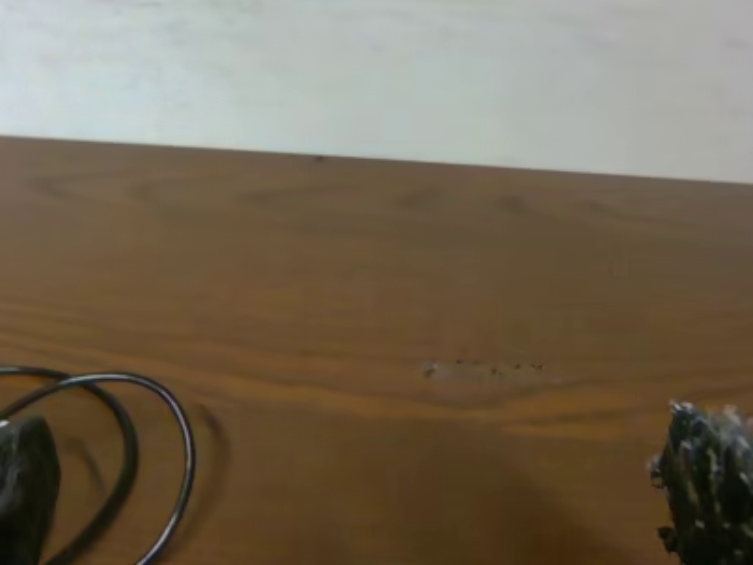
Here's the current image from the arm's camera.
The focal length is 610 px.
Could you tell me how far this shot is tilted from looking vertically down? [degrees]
55 deg.

